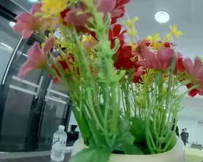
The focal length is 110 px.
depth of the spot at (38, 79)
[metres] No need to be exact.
2.38 metres
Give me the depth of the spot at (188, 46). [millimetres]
3886 millimetres
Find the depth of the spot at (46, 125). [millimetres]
2378 millimetres
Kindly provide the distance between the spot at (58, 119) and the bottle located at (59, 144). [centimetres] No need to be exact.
236 centimetres
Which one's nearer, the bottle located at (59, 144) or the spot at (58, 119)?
The bottle located at (59, 144)
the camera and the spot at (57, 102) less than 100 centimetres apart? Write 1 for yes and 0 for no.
0
